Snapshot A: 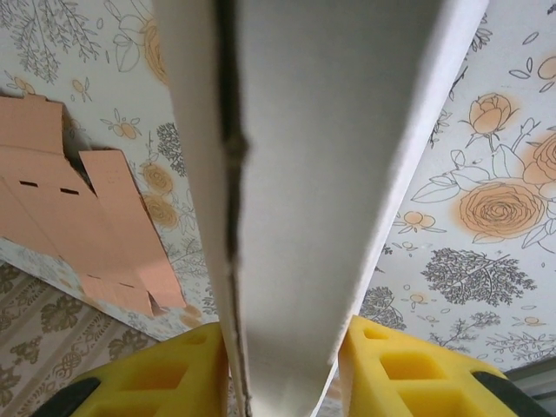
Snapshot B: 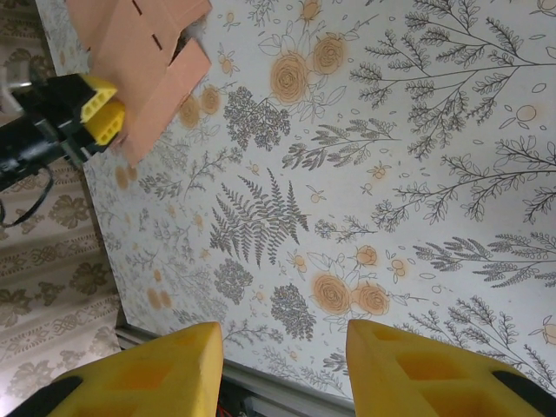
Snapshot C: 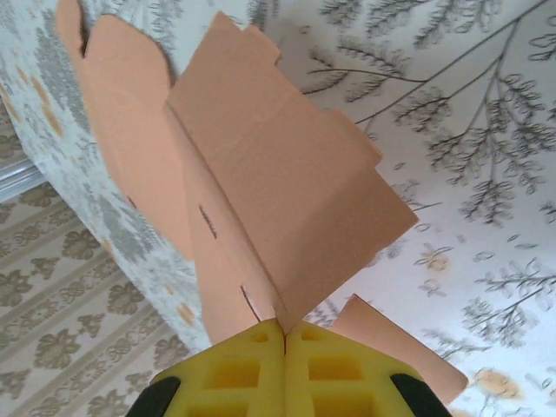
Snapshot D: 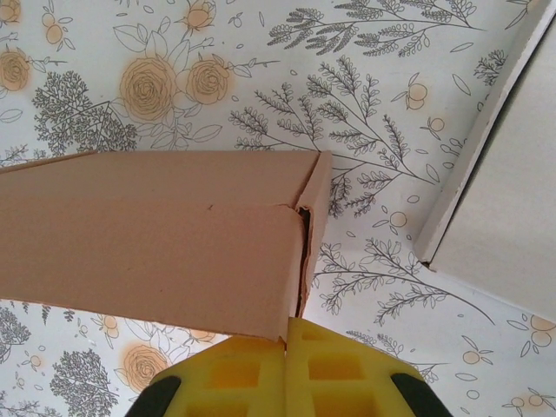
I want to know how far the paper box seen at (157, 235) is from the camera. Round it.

9 cm

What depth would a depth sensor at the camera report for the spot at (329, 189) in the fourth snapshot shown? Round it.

18 cm

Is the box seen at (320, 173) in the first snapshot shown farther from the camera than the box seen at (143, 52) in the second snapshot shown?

No

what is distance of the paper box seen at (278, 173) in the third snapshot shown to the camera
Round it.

10 cm

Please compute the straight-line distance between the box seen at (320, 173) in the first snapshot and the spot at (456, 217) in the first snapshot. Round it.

17 cm

